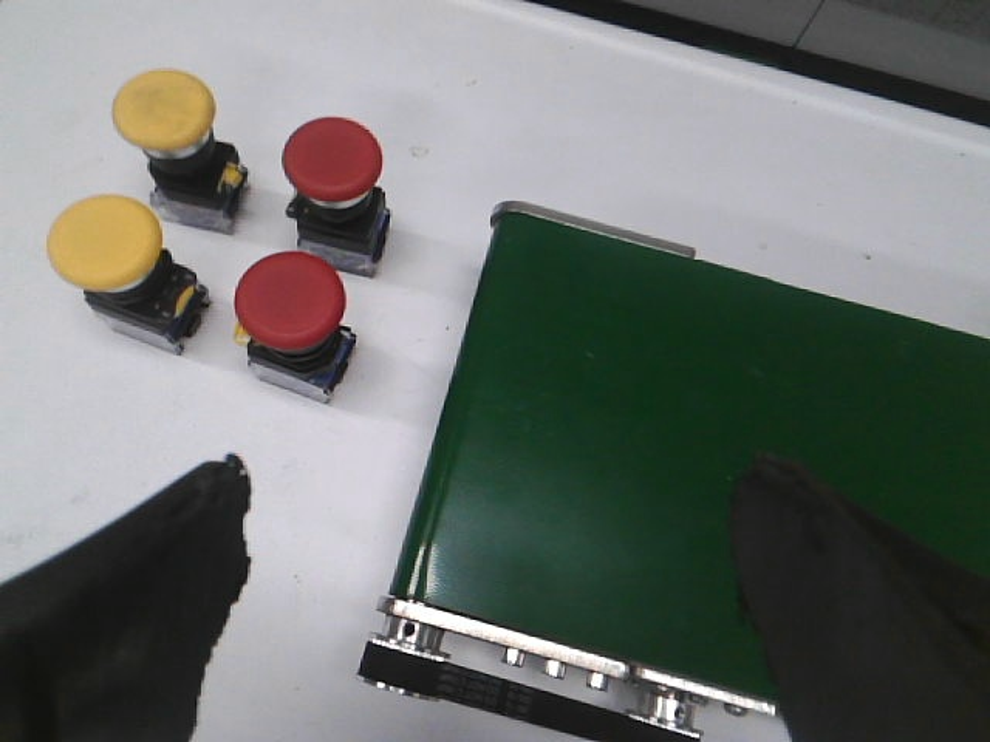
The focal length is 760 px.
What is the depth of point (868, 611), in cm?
7.9
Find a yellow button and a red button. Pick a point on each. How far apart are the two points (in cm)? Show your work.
Yellow button: pixel (104, 240), depth ≈ 27.2 cm
Red button: pixel (290, 300), depth ≈ 27.0 cm
Gap across the image ≈ 7.0 cm
Depth gap = 27.2 - 27.0 = 0.2 cm
Total distance = √(gap across the image² + depth gap²) = √(7.0² + 0.2²) = 7.0 cm
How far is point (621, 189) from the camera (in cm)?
39.2
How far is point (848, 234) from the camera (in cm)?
39.6
